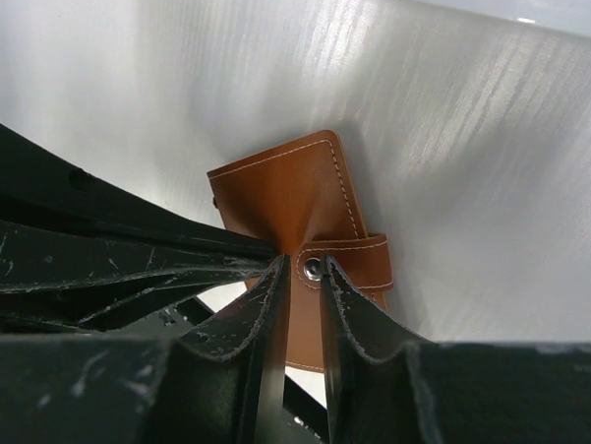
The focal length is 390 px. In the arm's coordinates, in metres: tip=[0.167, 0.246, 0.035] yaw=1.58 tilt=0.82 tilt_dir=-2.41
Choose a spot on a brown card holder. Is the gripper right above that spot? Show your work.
Brown card holder: pixel (287, 195)
Spot straight below the gripper: (325, 251)
Offset right in the image ≈ -0.020 m
Offset up in the image ≈ 0.021 m
Image right, in the arm's axes = (cos(yaw), sin(yaw)) = (cos(1.58), sin(1.58)) = (-0.009, 1.000)
Image up, in the arm's axes = (-sin(yaw), cos(yaw)) = (-1.000, -0.009)
Move = offset right · image right + offset up · image up = -0.020 · (-0.009, 1.000) + 0.021 · (-1.000, -0.009) = (-0.021, -0.020) m
Goal = tip + move = (0.167, 0.246) + (-0.021, -0.020) = (0.146, 0.226) m
Distance to move = √((-0.021)² + (-0.020)²) = 0.029 m
Lined up (within 0.02 m)? 0.029 ≥ 0.02, so no
